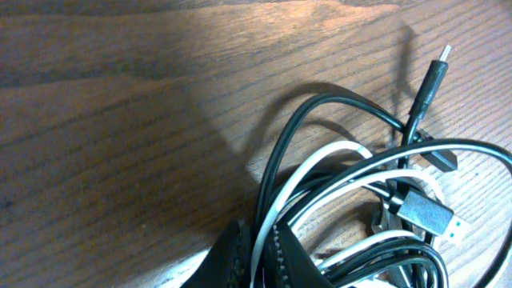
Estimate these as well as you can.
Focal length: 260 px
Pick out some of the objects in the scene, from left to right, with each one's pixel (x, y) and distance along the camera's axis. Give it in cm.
black cable: [270, 174], 9.3 cm
white cable: [342, 256], 11.1 cm
black cable: [382, 266], 10.7 cm
black cable: [392, 246], 11.1 cm
black cable: [432, 81], 11.1 cm

